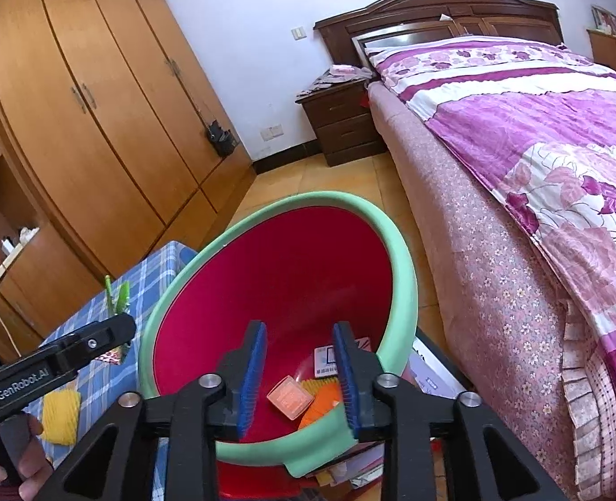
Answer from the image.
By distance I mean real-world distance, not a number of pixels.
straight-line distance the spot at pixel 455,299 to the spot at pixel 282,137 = 79.2 inches
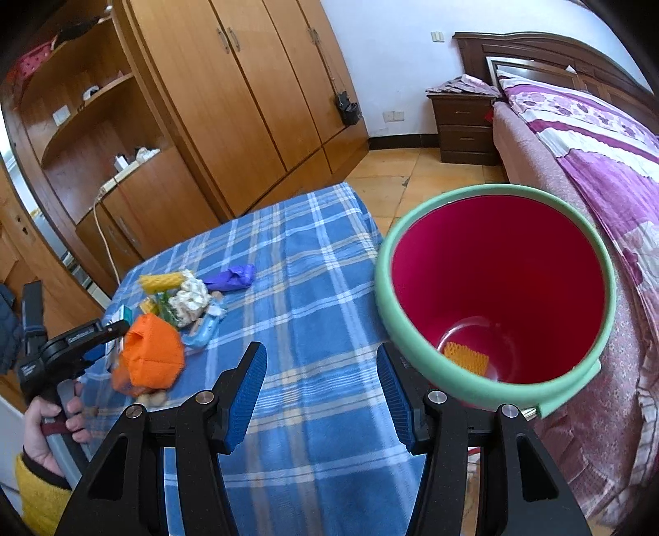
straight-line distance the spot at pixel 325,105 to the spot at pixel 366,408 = 67.1 inches
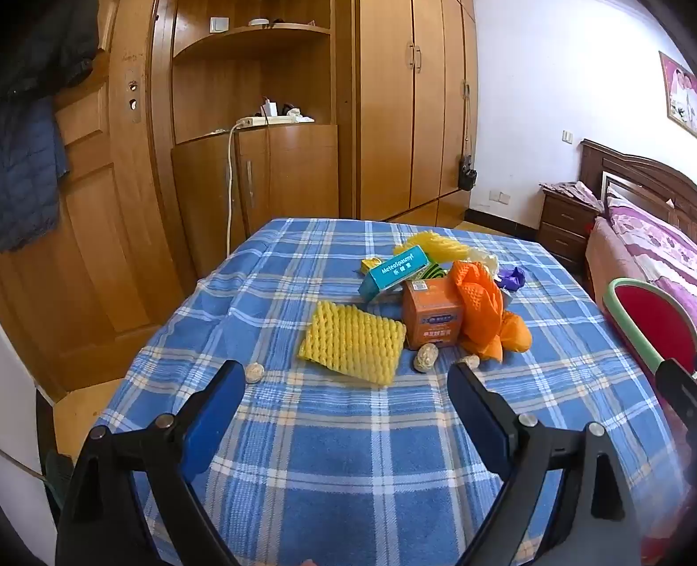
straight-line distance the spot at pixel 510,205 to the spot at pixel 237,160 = 82.8 inches
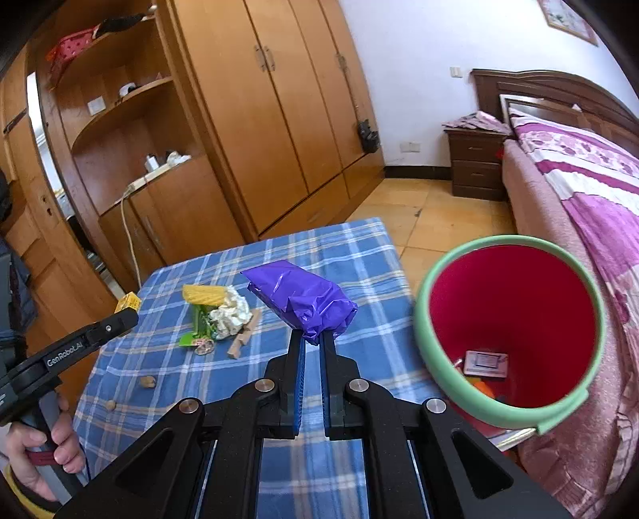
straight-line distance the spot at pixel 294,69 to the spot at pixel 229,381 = 54.8 inches
